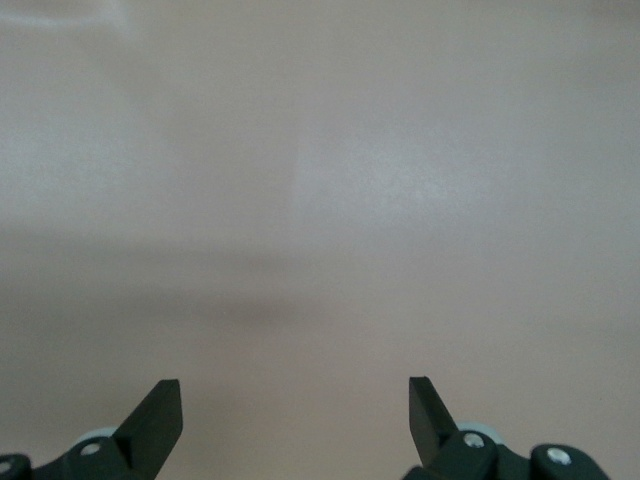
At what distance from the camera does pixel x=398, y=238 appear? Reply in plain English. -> Pixel x=398, y=238 is at a depth of 62.8 centimetres.
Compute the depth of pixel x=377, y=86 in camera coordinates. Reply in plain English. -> Pixel x=377, y=86 sits 61.0 centimetres from the camera.
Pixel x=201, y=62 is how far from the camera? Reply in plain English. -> Pixel x=201, y=62 is at a depth of 61.2 centimetres.
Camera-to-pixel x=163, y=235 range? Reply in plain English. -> The scene depth at pixel x=163, y=235 is 63.4 centimetres.
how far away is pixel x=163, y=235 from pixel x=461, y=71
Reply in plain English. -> From pixel x=461, y=71 to pixel x=163, y=235 it is 54.5 centimetres.
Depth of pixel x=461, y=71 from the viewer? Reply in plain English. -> The depth of pixel x=461, y=71 is 60.5 centimetres.
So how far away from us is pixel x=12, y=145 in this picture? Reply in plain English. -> Looking through the camera, pixel x=12, y=145 is about 62.5 centimetres away.
